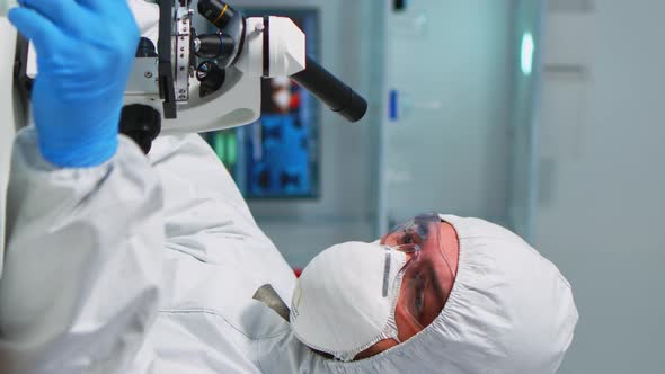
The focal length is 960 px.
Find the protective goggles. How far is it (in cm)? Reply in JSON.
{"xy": [422, 267], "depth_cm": 110.3}
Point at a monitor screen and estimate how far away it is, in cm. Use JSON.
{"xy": [277, 132], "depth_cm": 206.9}
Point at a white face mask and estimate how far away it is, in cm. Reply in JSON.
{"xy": [347, 299], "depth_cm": 107.4}
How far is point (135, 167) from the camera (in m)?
0.823
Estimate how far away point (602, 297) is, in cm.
204.9
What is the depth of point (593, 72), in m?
2.019
